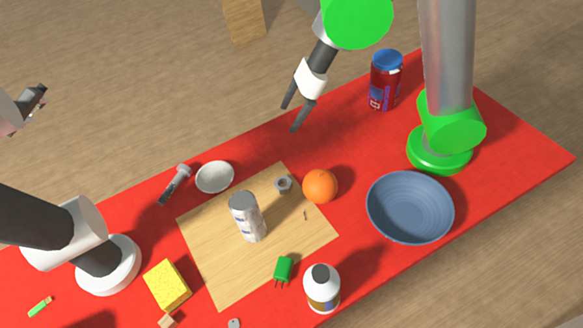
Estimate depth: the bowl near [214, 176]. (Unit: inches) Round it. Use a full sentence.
The bowl near [214, 176] appears at a camera distance of 34 in.

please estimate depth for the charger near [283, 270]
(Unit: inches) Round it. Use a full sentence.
The charger near [283, 270] has a depth from the camera of 27 in.

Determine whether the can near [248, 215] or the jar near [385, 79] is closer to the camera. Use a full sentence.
Measured from the camera, the closer of the can near [248, 215] and the jar near [385, 79] is the can.

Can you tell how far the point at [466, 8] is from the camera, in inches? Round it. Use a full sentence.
From where the picture was taken, the point at [466, 8] is about 20 in away.

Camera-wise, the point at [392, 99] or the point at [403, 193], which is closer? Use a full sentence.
Comparing how far the point at [392, 99] and the point at [403, 193] are from the camera, the nearer is the point at [403, 193].

